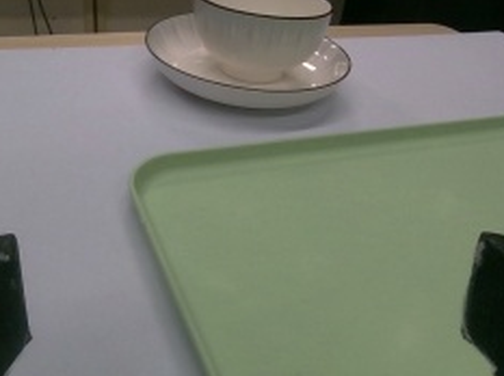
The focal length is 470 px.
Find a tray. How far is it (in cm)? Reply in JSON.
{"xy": [312, 232], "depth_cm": 27.0}
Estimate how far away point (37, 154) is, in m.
0.308
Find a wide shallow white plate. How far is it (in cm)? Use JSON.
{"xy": [245, 94], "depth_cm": 35.2}
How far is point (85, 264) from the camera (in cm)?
23.7
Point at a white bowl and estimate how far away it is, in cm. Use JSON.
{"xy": [262, 18], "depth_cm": 34.6}
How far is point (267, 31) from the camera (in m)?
0.351
